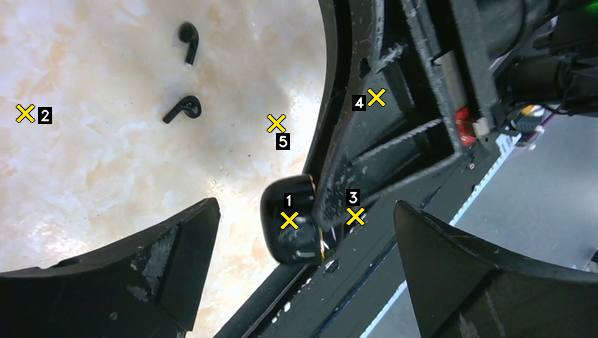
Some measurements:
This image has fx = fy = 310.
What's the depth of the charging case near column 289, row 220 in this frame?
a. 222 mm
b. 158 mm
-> b
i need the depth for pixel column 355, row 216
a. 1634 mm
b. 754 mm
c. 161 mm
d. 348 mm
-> d
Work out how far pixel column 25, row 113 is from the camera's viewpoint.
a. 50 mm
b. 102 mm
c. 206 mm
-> c
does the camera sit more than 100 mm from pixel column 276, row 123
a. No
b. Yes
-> b
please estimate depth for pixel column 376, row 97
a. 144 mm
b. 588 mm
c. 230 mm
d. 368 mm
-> a
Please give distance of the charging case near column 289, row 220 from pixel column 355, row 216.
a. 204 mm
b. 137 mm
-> a
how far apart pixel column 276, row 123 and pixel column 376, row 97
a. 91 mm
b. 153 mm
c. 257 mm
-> b
